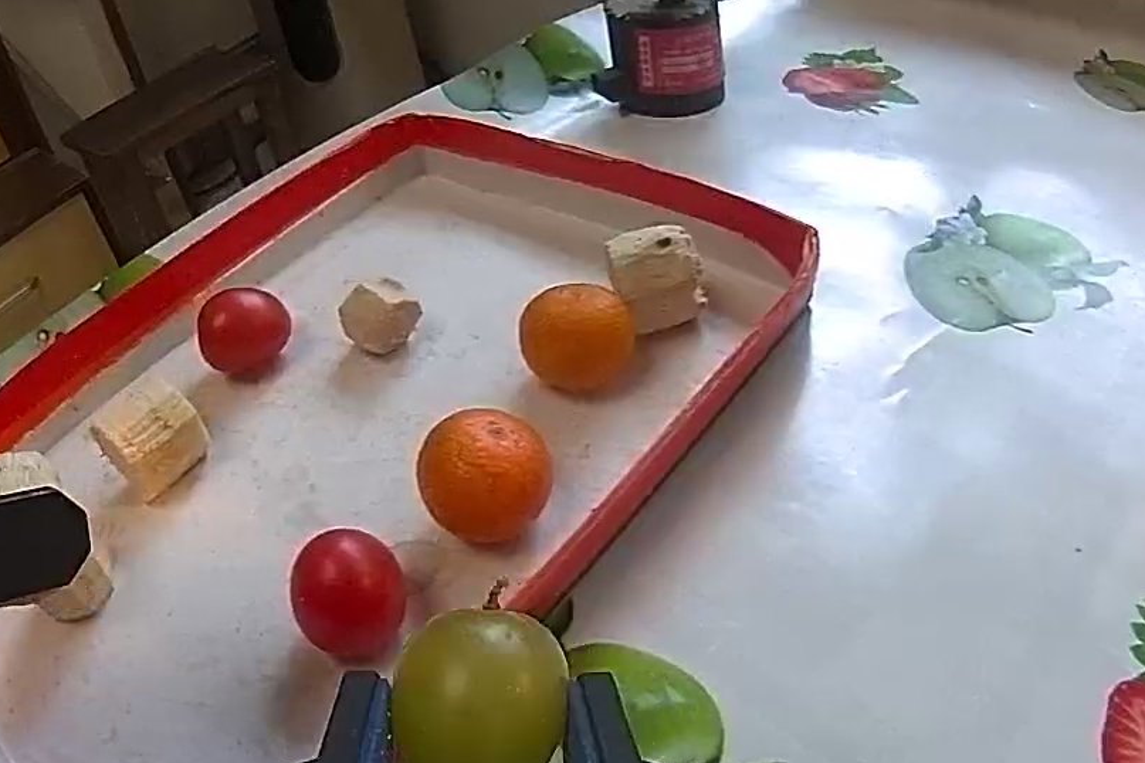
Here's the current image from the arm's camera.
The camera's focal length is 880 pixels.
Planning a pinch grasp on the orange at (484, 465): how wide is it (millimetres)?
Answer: 35mm
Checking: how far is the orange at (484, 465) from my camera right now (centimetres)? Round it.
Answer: 22cm
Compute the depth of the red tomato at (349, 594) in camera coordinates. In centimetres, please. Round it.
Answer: 21cm
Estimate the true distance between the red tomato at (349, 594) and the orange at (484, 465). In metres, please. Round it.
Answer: 0.05m
